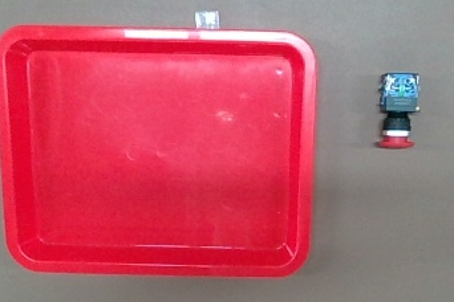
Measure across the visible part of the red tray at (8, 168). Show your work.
Actual span ~ 26.2 cm
Edge pixels: (150, 274), (156, 29)
Apparent span = sqrt((156 - 150)**2 + (274 - 29)**2) = 245 px
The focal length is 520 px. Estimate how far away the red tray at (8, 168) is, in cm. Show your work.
Depth = focal length * actual span / apparent span = 520 * 26.2 / 245 = 55.6 cm
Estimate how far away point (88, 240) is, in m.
0.589
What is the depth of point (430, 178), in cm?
58.1
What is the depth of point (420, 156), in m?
0.576
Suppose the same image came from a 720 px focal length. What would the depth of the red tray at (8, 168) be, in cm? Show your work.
Depth = focal length * actual span / apparent span = 720 * 26.2 / 245 = 77.0 cm
